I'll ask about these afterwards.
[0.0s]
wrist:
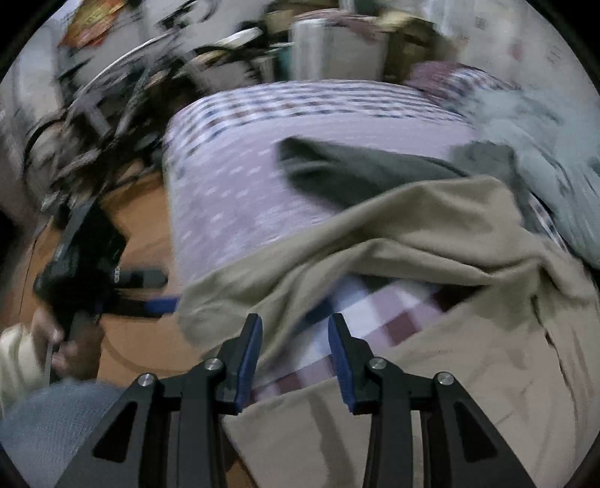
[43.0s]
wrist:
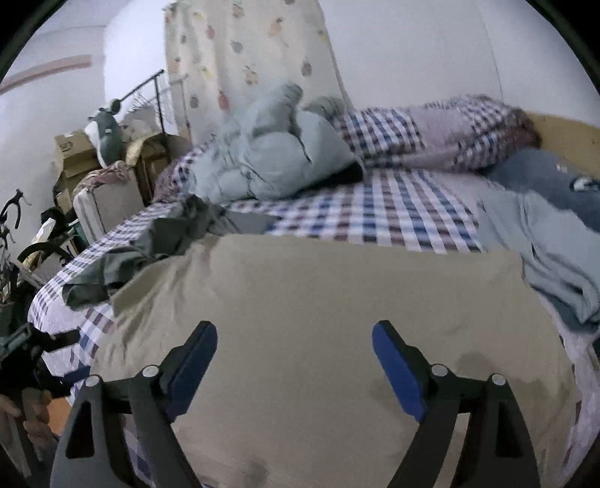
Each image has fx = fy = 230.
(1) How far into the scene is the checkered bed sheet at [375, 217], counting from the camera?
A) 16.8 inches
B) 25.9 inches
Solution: A) 16.8 inches
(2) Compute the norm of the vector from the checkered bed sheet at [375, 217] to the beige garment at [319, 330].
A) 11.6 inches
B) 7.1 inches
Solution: A) 11.6 inches
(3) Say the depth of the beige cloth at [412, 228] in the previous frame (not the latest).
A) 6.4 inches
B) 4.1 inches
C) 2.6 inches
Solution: A) 6.4 inches
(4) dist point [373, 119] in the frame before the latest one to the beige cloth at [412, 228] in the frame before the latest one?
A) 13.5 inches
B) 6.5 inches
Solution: A) 13.5 inches
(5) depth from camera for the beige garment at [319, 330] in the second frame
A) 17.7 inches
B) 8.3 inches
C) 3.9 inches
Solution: B) 8.3 inches
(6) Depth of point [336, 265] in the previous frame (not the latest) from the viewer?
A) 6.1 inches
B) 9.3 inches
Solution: A) 6.1 inches
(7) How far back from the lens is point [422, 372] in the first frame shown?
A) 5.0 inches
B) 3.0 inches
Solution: A) 5.0 inches
